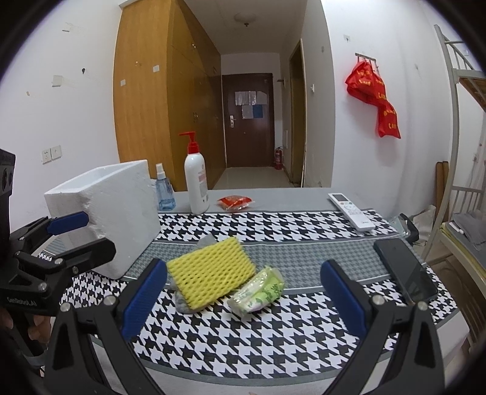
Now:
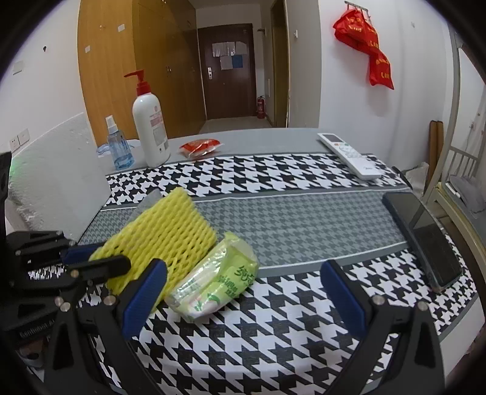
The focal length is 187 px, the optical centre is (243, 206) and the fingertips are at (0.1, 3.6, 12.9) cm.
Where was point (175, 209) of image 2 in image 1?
[230, 249]
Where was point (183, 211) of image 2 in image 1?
[235, 251]
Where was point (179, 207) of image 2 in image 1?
[231, 247]
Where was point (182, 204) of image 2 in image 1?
[234, 246]
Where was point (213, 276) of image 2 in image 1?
[258, 288]
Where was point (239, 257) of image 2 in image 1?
[274, 278]
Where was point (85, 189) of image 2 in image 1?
[144, 223]
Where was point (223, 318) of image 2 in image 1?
[260, 318]
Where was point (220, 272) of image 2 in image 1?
[262, 286]
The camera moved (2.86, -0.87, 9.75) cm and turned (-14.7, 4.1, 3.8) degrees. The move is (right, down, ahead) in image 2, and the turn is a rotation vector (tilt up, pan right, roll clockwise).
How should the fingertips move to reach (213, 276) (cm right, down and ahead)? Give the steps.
Same point in image 1: (258, 288)
Lens distortion: too large to triangulate
Estimated depth ≈ 12.2 cm
Right of the camera ≈ -2.1 cm
Down from the camera ≈ 4.9 cm
Offset = (right, down, depth) - fingertips = (-2.1, 4.9, 12.2) - (0.1, 3.6, 12.9) = (-2.2, 1.3, -0.7) cm
If I closed now, would that point be between the fingertips? maybe
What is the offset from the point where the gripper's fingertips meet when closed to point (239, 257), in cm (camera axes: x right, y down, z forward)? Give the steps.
Same point in image 1: (274, 278)
Lens distortion: too large to triangulate
Estimated depth ≈ 13.3 cm
Right of the camera = (x - centre x) · depth / focal length = (239 - 243) · 13.3 / 187 = -0.3 cm
Down from the camera = (y - centre y) · depth / focal length = (257 - 206) · 13.3 / 187 = 3.6 cm
Offset = (right, down, depth) - fingertips = (-0.3, 3.6, 13.3) - (0.1, 3.6, 12.9) = (-0.4, 0.0, 0.4) cm
If I closed now, would that point be between the fingertips? yes
